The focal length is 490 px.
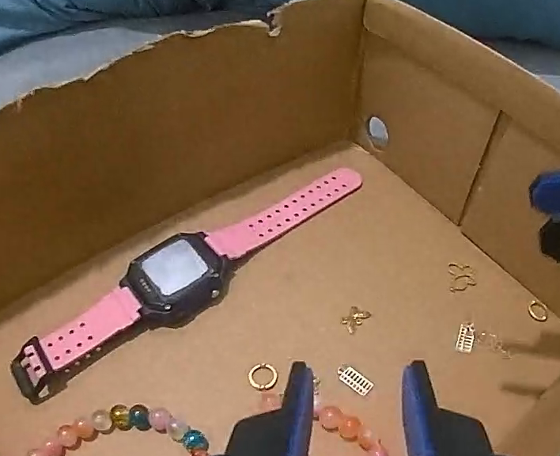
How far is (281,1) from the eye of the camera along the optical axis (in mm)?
428

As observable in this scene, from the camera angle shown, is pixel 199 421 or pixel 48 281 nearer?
pixel 199 421

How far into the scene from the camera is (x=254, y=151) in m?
0.292

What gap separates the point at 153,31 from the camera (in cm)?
48.0

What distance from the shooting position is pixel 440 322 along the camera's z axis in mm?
244

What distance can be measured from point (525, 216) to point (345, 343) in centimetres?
11.8

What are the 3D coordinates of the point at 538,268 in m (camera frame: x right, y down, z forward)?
(0.142, 0.021, 0.245)

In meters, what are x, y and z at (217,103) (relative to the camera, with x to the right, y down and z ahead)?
(-0.034, -0.066, 0.254)

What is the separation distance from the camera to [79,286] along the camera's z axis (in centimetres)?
25.0

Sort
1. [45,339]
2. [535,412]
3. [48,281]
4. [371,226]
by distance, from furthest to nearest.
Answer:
[371,226] > [48,281] > [45,339] > [535,412]

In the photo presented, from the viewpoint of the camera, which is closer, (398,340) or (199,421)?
(199,421)

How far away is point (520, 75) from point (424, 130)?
79 millimetres

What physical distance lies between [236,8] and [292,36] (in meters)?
0.295

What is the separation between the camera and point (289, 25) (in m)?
0.249

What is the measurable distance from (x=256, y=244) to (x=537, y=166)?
0.153m

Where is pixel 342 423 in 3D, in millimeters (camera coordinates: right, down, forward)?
(26, 87, 206)

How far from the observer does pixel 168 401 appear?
211 mm

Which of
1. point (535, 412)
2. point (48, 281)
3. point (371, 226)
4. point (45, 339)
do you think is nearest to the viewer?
point (535, 412)

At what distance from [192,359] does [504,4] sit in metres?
0.405

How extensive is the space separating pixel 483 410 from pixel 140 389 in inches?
6.48

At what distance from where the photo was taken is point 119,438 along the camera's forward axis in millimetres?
197

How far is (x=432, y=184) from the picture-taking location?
291 millimetres
